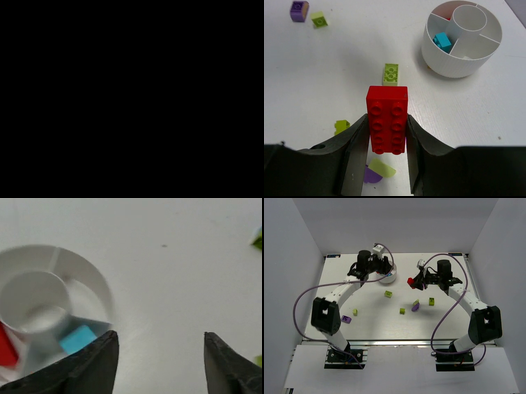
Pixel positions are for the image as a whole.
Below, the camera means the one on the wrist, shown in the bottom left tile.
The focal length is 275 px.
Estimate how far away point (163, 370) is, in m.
0.372
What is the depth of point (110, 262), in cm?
40.7
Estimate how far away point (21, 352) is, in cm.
28.3
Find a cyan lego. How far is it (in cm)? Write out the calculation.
Position in the image: (78, 340)
Opposite edges: (63, 349), (91, 330)
Size in the image = sqrt((91 - 63)^2 + (349 - 330)^2) = 34 px
Real size ≈ 3.2 cm
Depth = focal length * real size / size in the image = 275 * 3.2 / 34 = 25.9 cm
